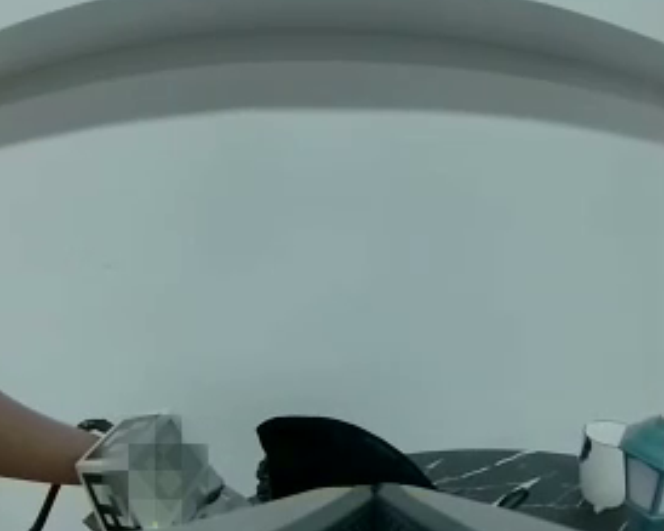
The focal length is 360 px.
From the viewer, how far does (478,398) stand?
65.7 centimetres

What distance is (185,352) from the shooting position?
0.64 metres

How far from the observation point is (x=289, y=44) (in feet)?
2.13

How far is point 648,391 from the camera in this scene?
671mm

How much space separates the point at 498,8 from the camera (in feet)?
1.77

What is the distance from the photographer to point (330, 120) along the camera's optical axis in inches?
25.72

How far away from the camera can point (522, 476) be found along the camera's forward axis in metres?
0.43

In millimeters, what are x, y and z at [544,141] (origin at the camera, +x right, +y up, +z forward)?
(427, 264, 666)

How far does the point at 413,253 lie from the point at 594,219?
0.42 metres

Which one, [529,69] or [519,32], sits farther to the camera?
[529,69]

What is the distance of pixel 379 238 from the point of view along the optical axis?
25.77 inches

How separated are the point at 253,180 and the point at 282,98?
16.1 centimetres

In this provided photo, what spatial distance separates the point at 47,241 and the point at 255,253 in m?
0.42

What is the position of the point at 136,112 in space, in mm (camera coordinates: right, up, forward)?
(-368, 290, 643)

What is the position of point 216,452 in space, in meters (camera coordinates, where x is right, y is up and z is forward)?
(-0.227, -0.350, 0.636)

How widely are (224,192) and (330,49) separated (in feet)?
1.09

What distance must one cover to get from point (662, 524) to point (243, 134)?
0.78 metres

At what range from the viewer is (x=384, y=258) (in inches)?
25.77

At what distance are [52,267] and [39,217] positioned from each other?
104mm
